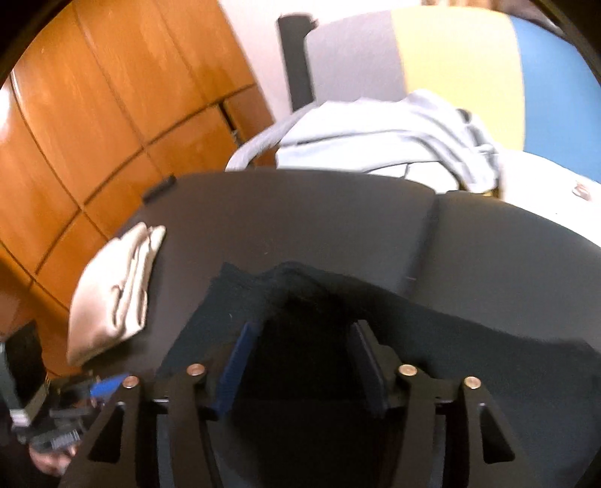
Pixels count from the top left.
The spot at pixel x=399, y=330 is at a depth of 0.135 m.
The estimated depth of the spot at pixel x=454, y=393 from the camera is 0.061 m.
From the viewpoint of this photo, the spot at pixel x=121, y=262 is 0.298 m away.
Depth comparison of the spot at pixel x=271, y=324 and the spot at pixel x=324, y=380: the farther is the spot at pixel x=271, y=324.
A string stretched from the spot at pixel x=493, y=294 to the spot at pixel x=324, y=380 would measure 0.149 m.
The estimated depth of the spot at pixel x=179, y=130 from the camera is 0.826 m.
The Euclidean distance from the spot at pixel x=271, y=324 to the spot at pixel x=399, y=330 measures 0.090 m.
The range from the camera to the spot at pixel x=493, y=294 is 0.138 m.
